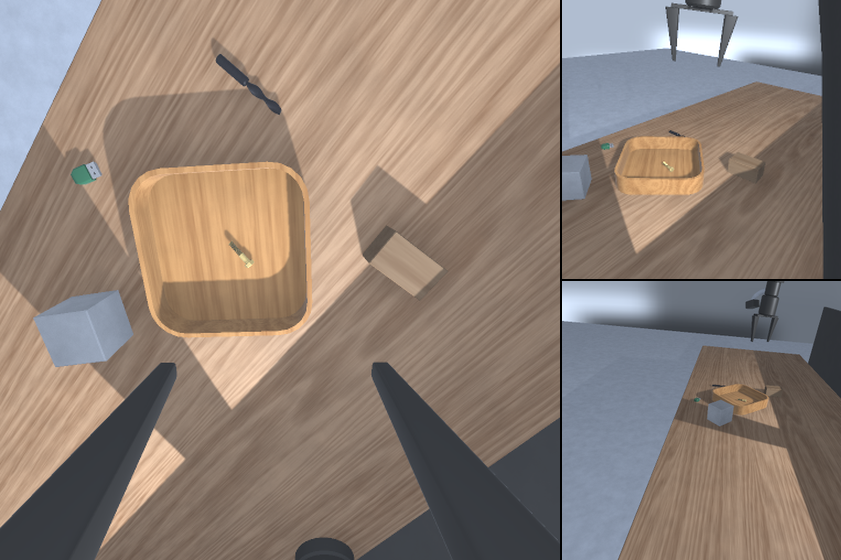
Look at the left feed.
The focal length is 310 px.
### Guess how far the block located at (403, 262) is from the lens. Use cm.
29.1 centimetres

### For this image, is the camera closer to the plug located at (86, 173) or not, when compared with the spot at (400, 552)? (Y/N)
Y

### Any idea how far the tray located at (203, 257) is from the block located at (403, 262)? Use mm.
204 millimetres

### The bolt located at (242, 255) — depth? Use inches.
12.6 inches

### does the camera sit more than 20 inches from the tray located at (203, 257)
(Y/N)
N

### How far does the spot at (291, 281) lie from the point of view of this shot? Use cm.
33.5 centimetres

